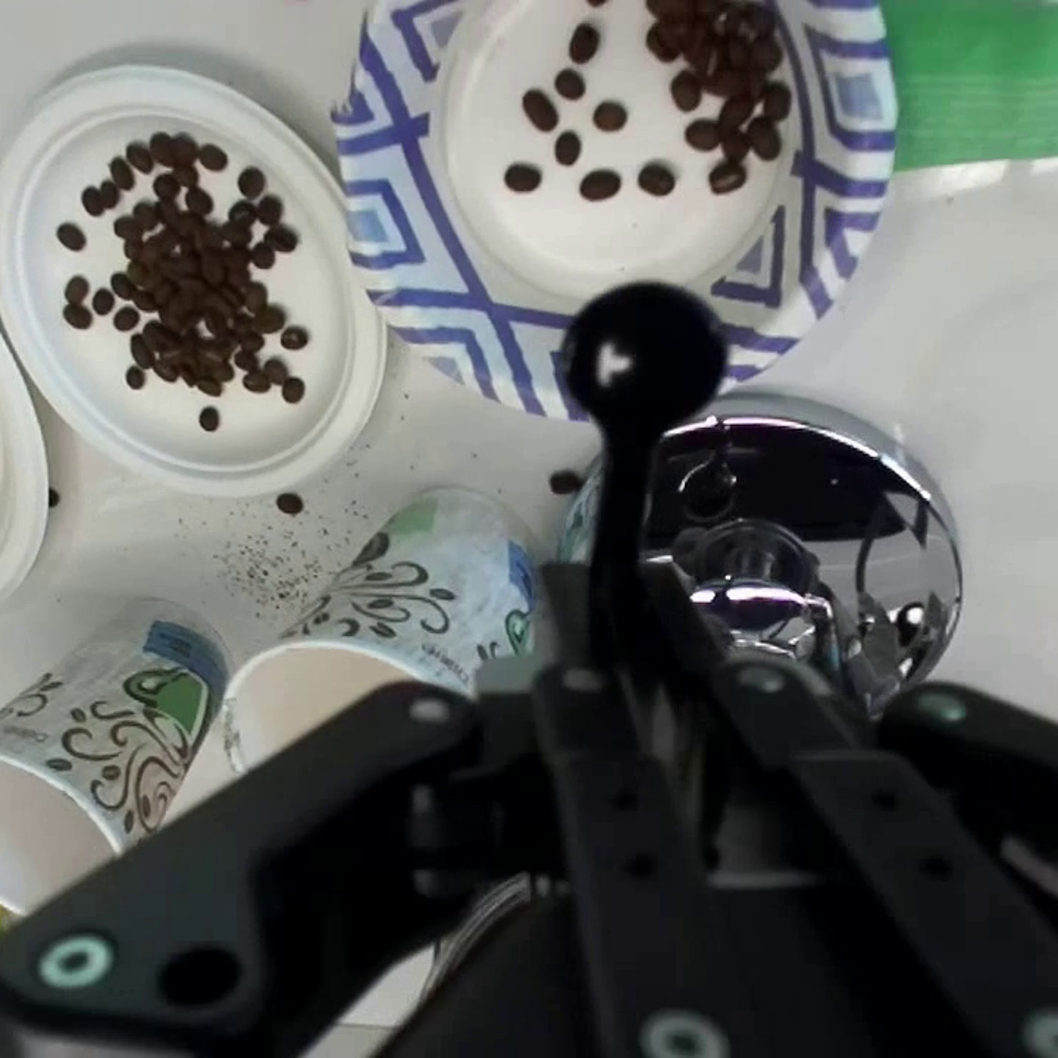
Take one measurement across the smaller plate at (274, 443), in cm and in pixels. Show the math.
Physical size ≈ 14.8 cm
Edge pixels: (111, 70), (247, 493)
Apparent size = √((247 − 111)² + (493 − 70)²) = 444 px
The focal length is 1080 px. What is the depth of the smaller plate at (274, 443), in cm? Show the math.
Depth = focal length × physical size ÷ apparent size = 1080 × 14.8 ÷ 444 = 36.0 cm
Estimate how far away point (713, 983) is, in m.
0.073
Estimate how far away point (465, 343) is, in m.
0.323
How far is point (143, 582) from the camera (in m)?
0.461
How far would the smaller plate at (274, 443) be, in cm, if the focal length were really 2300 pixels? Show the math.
Depth = focal length × physical size ÷ apparent size = 2300 × 14.8 ÷ 444 = 76.7 cm
